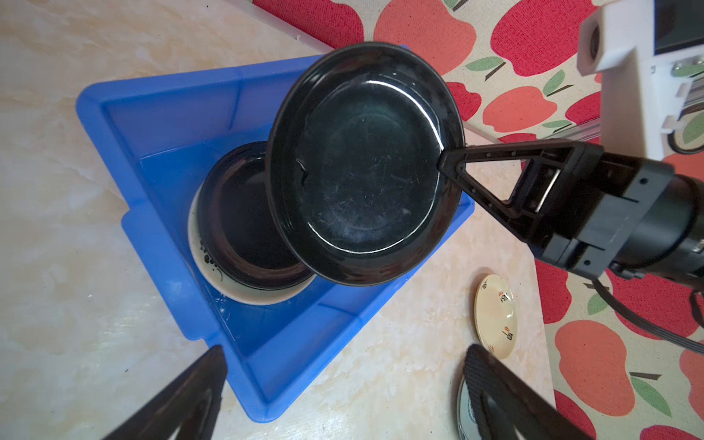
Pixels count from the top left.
range to point (398, 49) (cm) ... 15.2
camera range to point (399, 143) (cm) ... 18.8
the bin at (160, 114) depth from viewpoint (cm) ... 19.4
